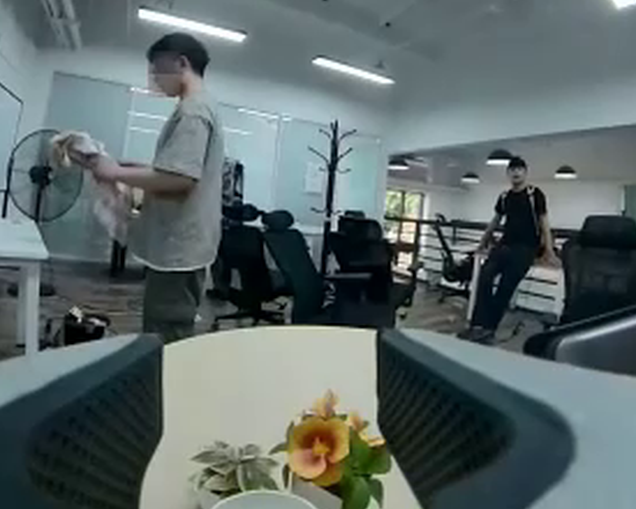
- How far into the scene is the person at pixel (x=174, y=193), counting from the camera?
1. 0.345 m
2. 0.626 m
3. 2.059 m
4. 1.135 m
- 4
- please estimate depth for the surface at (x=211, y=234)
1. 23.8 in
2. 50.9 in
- 2
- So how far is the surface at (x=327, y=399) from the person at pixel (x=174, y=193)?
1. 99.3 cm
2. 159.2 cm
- 1
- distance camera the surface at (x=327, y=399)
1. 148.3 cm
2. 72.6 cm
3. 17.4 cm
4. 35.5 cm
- 4
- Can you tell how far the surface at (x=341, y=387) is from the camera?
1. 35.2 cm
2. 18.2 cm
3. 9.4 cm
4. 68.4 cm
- 4
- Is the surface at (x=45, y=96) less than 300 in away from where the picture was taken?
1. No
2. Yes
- 2
